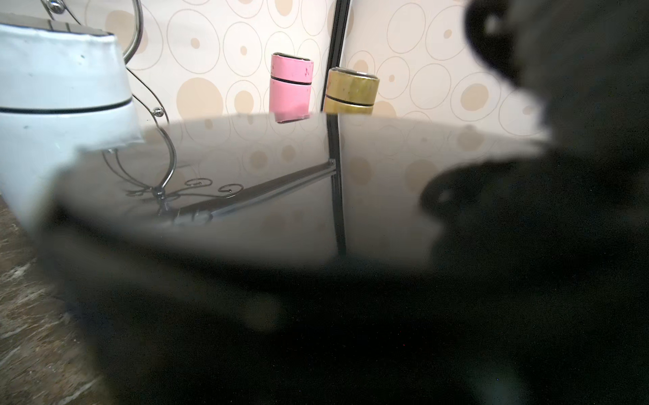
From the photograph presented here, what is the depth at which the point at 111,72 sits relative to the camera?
11.0 centimetres

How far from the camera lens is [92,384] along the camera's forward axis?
176 millimetres

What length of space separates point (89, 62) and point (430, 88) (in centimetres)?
68.5

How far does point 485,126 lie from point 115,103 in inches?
27.06

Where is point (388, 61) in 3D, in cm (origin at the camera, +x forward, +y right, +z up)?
(65.7, 19.3, 38.2)

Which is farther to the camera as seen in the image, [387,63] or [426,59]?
[387,63]

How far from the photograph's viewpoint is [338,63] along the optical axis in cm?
74.4

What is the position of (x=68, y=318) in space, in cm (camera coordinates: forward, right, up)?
(21.1, -23.7, -10.2)

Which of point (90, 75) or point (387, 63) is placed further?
point (387, 63)

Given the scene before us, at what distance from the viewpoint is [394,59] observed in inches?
25.34

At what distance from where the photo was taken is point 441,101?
1.979ft

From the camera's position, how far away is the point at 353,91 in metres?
0.26

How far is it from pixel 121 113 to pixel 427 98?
0.68 metres

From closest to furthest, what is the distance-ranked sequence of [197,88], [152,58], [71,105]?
1. [71,105]
2. [152,58]
3. [197,88]

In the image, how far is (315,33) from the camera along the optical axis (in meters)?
0.66

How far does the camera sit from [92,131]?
0.357ft

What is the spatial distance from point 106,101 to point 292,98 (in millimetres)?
259

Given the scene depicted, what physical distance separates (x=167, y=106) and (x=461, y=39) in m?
0.68

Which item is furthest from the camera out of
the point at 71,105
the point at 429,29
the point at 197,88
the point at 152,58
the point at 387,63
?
the point at 387,63

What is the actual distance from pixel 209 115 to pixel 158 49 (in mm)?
143

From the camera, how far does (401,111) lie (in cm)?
67.7

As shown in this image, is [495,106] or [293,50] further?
[293,50]

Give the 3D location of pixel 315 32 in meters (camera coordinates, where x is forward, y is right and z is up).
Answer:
(0.663, -0.019, 0.464)
